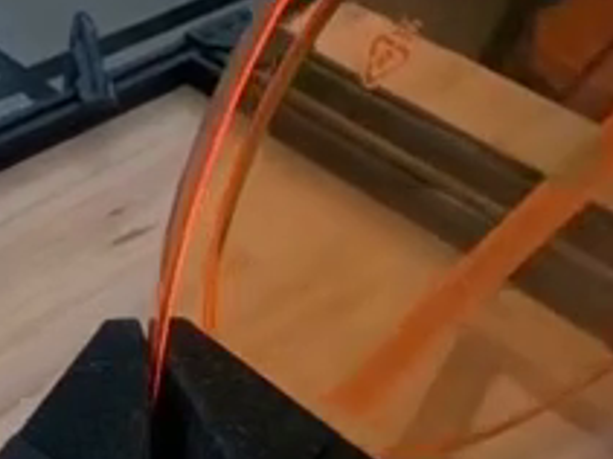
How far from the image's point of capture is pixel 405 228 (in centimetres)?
15.7

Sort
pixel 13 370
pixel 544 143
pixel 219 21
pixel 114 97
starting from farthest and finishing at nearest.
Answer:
pixel 219 21 > pixel 114 97 > pixel 13 370 > pixel 544 143

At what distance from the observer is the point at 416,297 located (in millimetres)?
164

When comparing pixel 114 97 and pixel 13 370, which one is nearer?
pixel 13 370

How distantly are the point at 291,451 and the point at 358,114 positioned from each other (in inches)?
2.97

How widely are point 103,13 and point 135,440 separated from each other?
250.4 centimetres

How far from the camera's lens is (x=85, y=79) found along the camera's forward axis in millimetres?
550

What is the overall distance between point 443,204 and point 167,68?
0.460 meters

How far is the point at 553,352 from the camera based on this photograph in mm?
186

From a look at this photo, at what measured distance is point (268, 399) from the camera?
85mm

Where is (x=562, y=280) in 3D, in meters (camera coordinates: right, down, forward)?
(0.043, 0.009, 0.180)

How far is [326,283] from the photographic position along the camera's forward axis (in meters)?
0.150

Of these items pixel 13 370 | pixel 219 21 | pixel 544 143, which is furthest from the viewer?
pixel 219 21

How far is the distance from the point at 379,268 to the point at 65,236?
352mm

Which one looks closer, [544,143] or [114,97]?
[544,143]

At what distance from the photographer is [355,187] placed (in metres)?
0.147

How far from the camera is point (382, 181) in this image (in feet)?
0.492

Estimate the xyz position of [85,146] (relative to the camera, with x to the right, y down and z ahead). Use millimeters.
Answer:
(-129, -49, 542)

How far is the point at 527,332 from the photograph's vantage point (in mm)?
182

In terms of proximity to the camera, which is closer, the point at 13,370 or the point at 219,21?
the point at 13,370

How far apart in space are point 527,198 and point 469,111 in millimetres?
22

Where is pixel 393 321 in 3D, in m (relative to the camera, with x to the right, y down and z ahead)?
(0.013, 0.015, 0.163)

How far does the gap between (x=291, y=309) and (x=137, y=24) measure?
7.857 ft
